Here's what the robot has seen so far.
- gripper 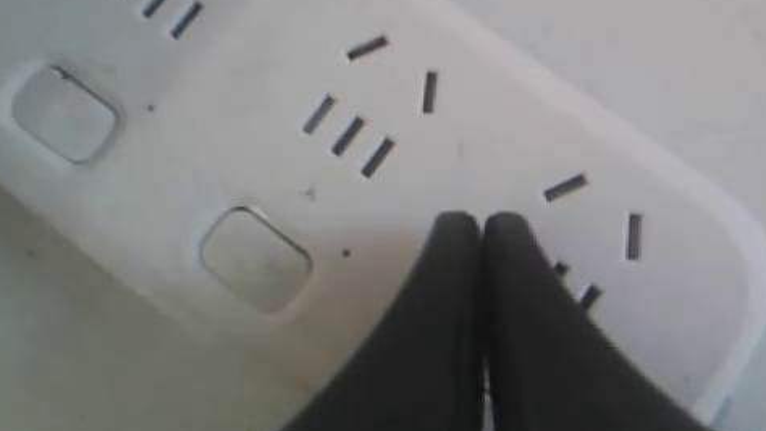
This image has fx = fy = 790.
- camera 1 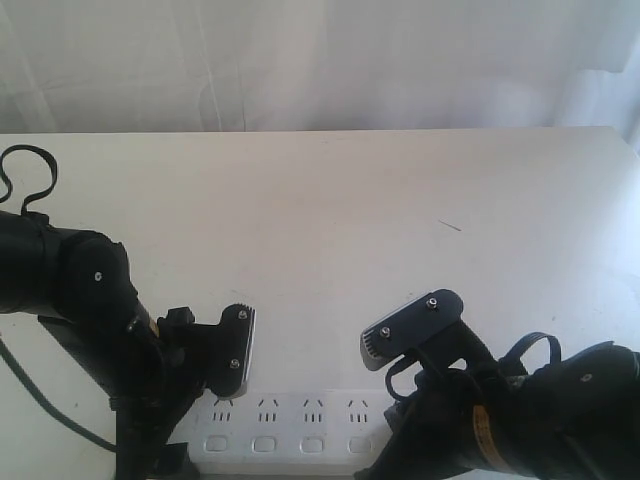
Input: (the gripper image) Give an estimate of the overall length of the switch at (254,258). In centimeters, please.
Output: 1.9 cm.
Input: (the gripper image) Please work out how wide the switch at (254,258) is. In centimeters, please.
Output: 1.3 cm.
